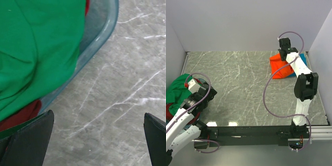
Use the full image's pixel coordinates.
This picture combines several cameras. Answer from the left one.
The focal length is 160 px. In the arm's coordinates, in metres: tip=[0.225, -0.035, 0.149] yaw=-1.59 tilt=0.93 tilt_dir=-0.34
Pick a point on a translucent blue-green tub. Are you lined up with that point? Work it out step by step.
Translucent blue-green tub: at (97, 38)
Spot straight below the gripper: (70, 105)
Error right in the picture ~ 0.018 m
Error up in the picture ~ 0.094 m
Picture right, in the arm's axes = (cos(yaw), sin(yaw)) = (cos(-1.59), sin(-1.59)) = (-0.019, -1.000)
Picture up, in the arm's axes = (-sin(yaw), cos(yaw)) = (1.000, -0.019)
Move = error right * picture right + error up * picture up = 0.018 * (-0.019, -1.000) + 0.094 * (1.000, -0.019) = (0.094, -0.020) m
New position = tip + move = (0.225, -0.035) + (0.094, -0.020) = (0.319, -0.055) m
Distance to move = sqrt(0.094**2 + (-0.020)**2) = 0.096 m
Lined up (within 0.02 m)? 0.096 >= 0.02, so no
